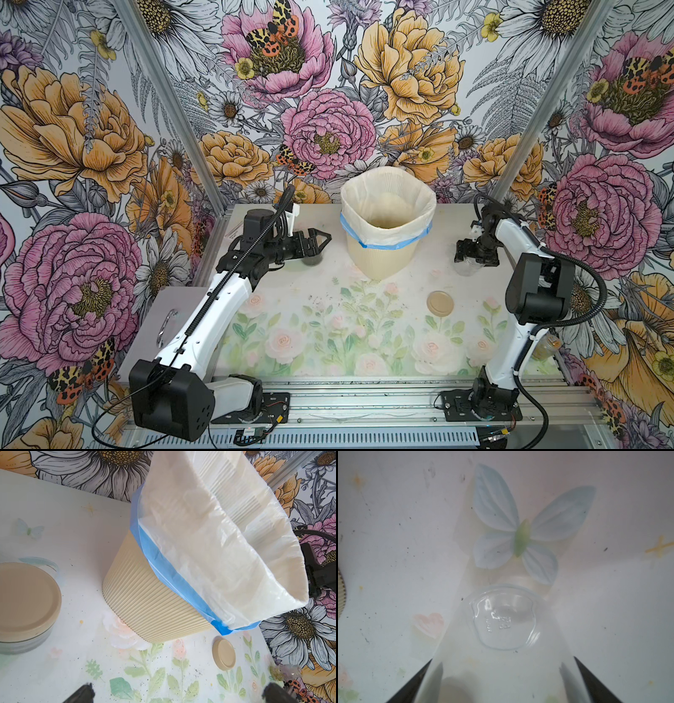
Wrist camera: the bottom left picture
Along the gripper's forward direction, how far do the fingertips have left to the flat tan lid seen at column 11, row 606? about 10.0 centimeters
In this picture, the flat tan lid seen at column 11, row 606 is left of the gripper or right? left
